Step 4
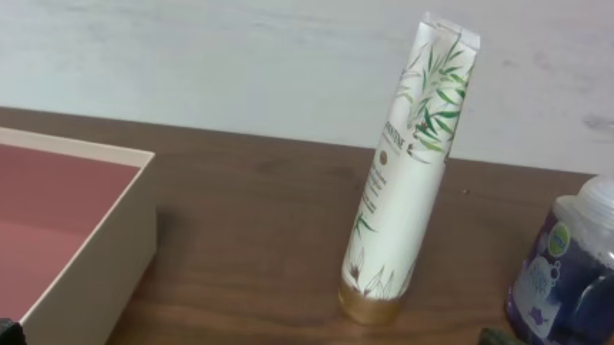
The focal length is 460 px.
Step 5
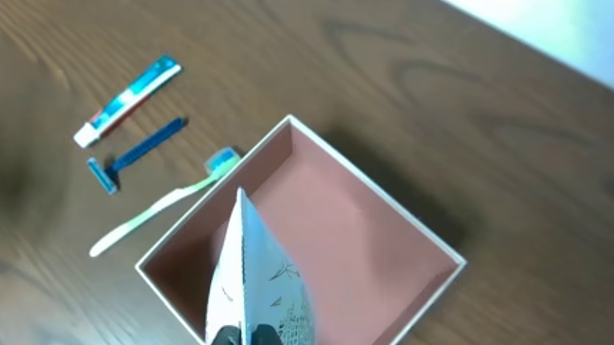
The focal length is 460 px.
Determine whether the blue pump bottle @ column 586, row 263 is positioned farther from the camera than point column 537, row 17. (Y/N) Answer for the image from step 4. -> N
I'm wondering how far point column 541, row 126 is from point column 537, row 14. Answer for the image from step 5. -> 11.1 cm
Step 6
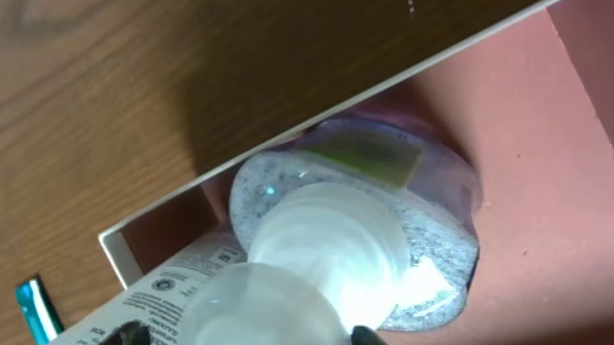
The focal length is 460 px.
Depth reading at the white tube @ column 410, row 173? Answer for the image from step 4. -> 28.4 cm
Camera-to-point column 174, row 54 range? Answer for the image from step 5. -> 54.2 cm
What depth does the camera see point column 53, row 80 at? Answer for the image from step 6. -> 27.9 cm
